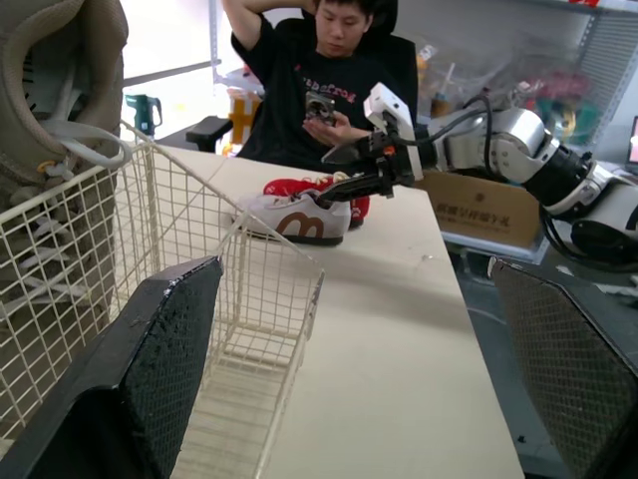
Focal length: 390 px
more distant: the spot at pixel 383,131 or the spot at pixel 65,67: spot at pixel 383,131
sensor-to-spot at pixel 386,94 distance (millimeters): 453
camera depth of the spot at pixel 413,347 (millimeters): 401
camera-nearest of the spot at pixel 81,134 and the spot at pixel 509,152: spot at pixel 81,134
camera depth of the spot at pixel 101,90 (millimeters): 205
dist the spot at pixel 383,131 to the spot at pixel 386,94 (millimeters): 41
